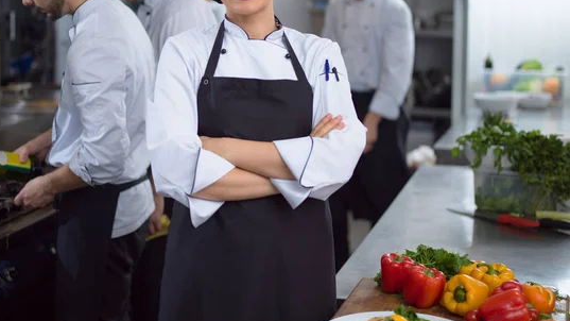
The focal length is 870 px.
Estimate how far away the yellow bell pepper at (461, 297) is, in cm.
180.5
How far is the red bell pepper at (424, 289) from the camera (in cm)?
185.0
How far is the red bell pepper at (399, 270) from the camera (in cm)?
192.4
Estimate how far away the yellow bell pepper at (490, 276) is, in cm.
190.5
